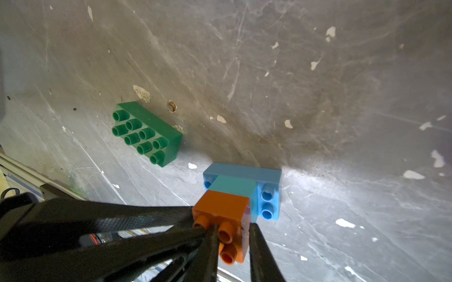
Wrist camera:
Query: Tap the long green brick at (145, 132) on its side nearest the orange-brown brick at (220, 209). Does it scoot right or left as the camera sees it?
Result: Left
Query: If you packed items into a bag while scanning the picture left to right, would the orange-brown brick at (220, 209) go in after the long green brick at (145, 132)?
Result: Yes
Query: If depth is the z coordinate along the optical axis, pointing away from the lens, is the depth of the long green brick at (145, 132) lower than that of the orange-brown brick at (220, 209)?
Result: No
